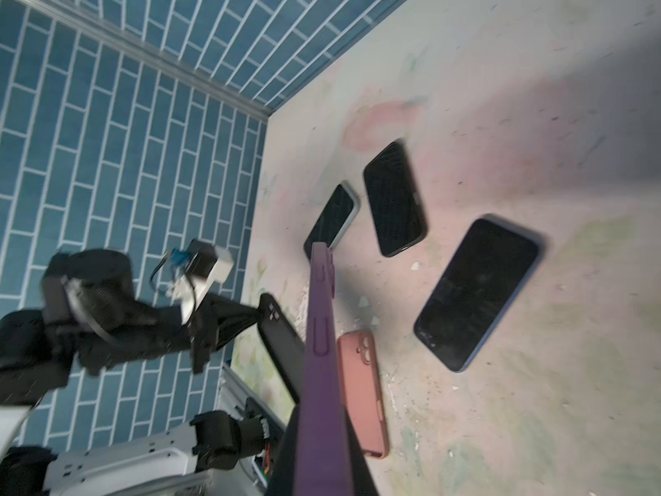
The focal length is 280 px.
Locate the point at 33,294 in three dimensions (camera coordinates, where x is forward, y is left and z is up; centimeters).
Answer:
(55.8, 63.3, -9.3)

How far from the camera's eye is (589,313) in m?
0.237

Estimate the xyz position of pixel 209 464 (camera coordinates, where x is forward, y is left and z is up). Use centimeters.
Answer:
(42.4, 19.5, -32.4)

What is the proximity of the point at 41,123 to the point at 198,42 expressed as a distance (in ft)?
1.238

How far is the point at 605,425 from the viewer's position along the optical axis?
0.217 meters

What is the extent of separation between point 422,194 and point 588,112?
163mm

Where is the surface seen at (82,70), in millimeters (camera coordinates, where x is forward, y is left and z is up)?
(620, 565, 375)

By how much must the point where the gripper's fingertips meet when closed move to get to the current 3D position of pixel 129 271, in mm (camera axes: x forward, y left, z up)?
(159, 182, 33)

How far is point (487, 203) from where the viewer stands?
316 mm

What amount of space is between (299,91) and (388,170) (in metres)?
0.433

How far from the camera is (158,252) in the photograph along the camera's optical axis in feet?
2.325

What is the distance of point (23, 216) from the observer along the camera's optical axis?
55.2 cm

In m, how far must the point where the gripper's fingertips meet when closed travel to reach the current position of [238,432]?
0.517

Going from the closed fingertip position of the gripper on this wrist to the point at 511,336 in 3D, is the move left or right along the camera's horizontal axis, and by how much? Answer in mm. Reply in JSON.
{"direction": "right", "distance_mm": 179}

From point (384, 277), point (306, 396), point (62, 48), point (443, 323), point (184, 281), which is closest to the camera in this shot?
point (306, 396)

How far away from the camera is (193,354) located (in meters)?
0.304

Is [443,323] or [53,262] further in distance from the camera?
[443,323]

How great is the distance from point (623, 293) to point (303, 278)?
17.24 inches

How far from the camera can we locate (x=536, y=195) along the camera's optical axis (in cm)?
28.2

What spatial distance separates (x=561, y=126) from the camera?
0.277 metres

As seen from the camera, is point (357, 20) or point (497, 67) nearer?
point (497, 67)

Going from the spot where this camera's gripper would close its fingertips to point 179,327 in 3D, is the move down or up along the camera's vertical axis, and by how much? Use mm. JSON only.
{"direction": "down", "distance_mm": 29}

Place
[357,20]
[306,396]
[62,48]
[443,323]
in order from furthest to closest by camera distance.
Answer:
[62,48], [357,20], [443,323], [306,396]

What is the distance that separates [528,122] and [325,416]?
0.347 meters

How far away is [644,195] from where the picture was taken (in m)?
0.227

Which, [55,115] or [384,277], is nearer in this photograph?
[384,277]

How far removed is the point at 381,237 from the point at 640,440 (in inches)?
11.30
